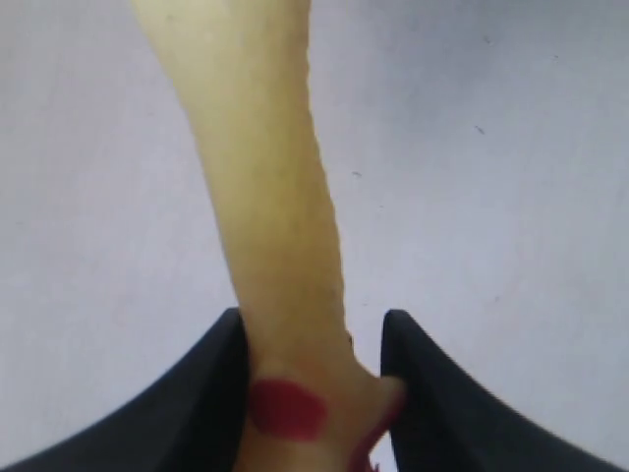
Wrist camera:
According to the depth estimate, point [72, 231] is 253 mm from the camera.
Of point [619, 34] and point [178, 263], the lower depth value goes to point [619, 34].
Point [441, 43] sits 217 mm from the camera.
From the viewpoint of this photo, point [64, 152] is 250 mm away.
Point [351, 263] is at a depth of 231 mm.
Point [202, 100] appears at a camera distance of 78 mm.
